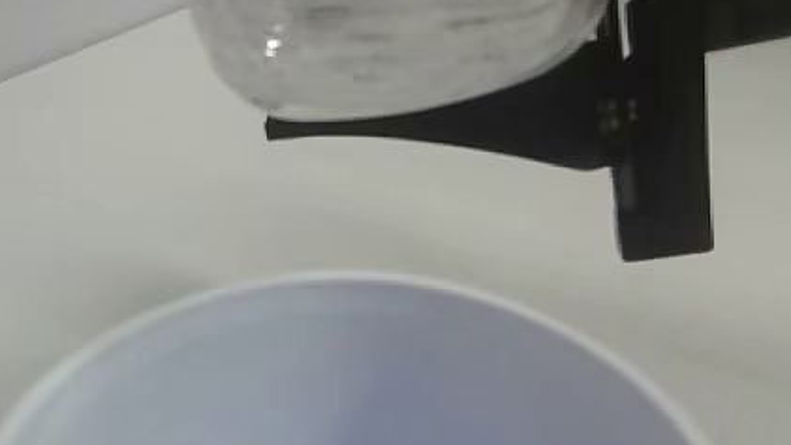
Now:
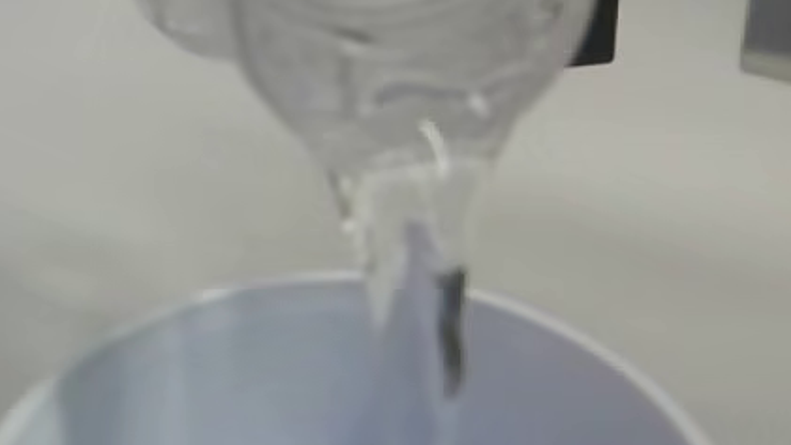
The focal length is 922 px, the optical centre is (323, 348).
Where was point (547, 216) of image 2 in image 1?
[584, 298]
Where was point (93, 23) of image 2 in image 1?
[145, 93]
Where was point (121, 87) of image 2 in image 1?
[170, 156]
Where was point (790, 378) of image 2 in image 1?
out of view
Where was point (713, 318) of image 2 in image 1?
[749, 406]
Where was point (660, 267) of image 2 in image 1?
[696, 353]
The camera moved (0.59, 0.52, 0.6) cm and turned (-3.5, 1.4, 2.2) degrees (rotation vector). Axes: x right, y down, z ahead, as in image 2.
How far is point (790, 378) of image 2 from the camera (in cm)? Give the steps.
Match in image 1: out of view, so can't triangulate
Depth by eye ~ 30.1 cm
